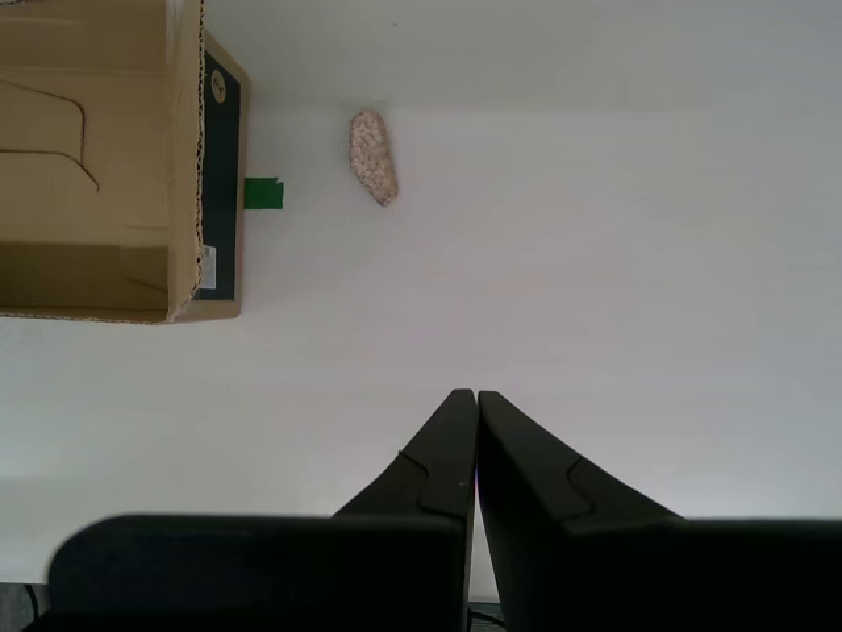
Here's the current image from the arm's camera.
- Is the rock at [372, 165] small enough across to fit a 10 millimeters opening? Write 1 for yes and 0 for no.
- 0
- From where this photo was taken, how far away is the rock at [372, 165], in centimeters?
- 38 centimeters.
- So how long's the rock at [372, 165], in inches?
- 3 inches.
